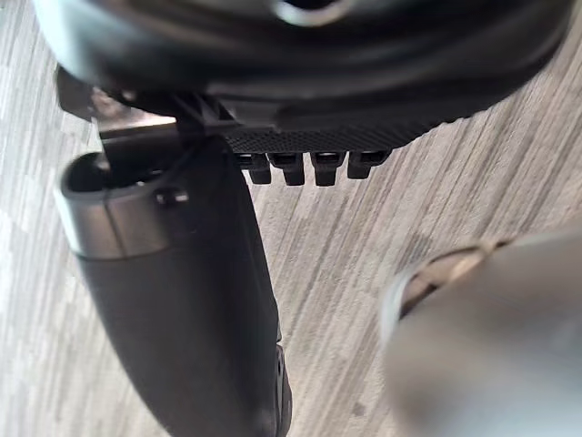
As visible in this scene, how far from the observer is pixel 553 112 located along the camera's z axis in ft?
1.54

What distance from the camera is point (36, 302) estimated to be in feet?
3.82

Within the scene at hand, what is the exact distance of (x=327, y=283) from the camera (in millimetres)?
633

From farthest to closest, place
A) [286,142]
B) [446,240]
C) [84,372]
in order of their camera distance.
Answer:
[84,372] > [446,240] > [286,142]

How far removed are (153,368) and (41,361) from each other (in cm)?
166.6

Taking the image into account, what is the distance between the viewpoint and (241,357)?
6.5 centimetres

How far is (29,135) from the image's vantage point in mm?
1161

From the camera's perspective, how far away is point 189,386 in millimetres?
60

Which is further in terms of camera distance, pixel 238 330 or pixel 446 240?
pixel 446 240

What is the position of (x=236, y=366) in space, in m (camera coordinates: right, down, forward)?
(-0.014, 0.034, 0.064)

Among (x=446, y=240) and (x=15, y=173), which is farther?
(x=15, y=173)

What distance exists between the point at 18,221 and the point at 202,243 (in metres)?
1.71

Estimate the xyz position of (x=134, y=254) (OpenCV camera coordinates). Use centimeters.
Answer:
(-2.9, 0.6, 4.8)

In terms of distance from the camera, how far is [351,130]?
0.07 metres

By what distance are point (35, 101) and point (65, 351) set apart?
105.0cm

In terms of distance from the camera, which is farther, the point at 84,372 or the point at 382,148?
the point at 84,372

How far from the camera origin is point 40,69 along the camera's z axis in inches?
44.08

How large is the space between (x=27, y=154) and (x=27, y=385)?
106.8 cm

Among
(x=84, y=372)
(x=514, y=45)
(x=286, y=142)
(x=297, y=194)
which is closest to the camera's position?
(x=514, y=45)

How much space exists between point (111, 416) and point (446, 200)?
128.4 cm

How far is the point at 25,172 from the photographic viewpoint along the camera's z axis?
1.18m

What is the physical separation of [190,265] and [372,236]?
1.868 feet

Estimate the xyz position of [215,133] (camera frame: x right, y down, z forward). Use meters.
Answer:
(-0.018, -0.019, 0.059)
